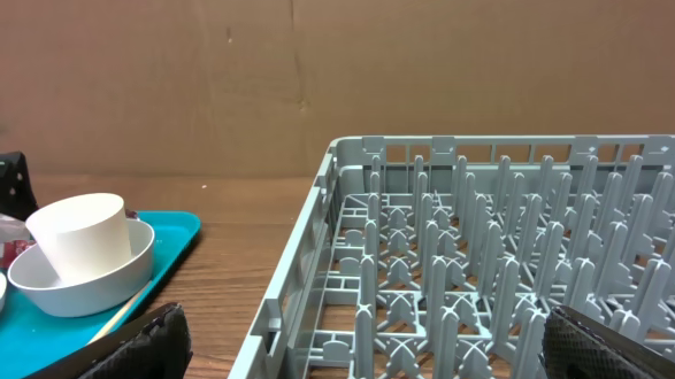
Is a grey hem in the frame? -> no
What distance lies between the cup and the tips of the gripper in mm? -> around 344mm
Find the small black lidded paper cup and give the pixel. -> can't see any small black lidded paper cup
